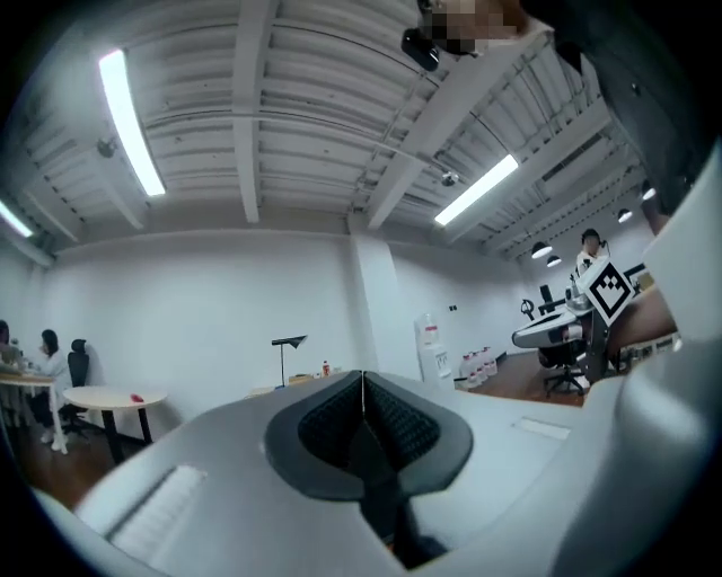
Q: Pixel (414,367) — depth?
A: The camera is 2.01 m from pixel (414,367).
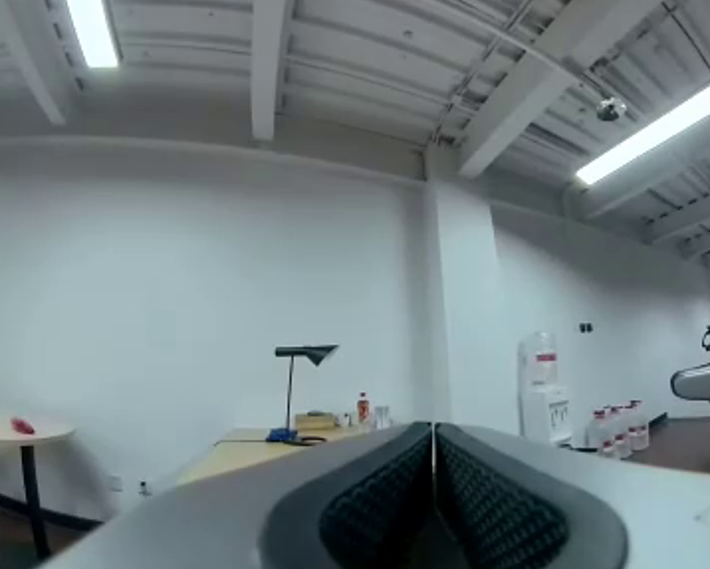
Q: Pixel (564,411) — depth?
A: The camera is 1.91 m from pixel (564,411).
